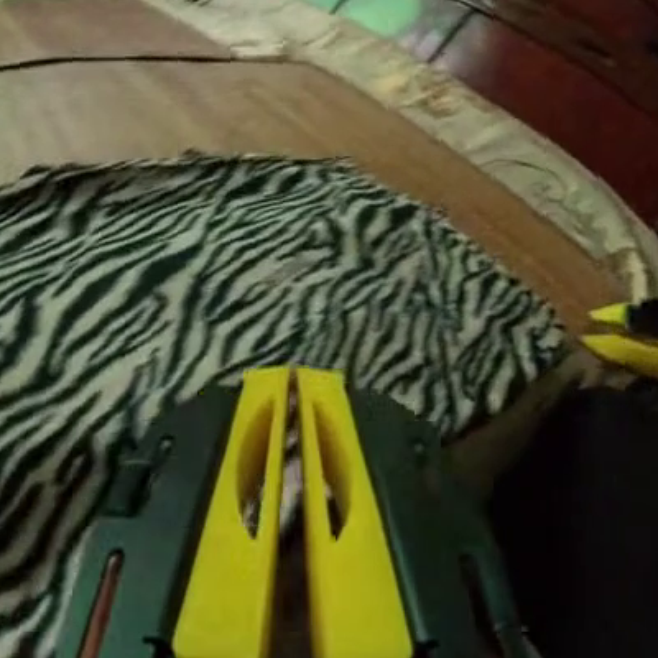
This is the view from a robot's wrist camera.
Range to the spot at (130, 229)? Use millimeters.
approximately 446mm
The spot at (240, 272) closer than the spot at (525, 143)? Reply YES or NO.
YES
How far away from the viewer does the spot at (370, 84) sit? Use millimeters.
approximately 1184mm
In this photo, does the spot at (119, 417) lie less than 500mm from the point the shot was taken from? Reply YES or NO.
YES
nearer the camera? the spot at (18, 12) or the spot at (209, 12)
the spot at (18, 12)
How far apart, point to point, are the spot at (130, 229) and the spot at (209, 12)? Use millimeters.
approximately 1357mm
